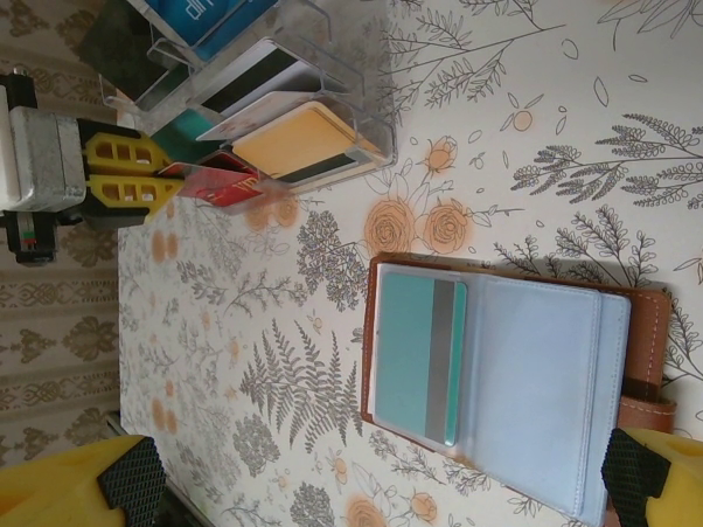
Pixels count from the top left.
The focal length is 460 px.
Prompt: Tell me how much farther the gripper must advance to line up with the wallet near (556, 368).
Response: 8.9 cm

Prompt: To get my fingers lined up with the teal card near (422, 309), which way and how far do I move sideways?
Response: Right: 2.4 cm

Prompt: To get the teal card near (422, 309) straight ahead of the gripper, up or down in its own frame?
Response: Down

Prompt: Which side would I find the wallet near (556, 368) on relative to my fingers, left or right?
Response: Right

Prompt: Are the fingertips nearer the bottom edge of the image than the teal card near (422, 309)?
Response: Yes

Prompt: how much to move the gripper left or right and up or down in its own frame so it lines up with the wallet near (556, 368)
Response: Right: 7.6 cm, down: 4.4 cm

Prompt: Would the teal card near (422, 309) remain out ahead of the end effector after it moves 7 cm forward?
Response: Yes

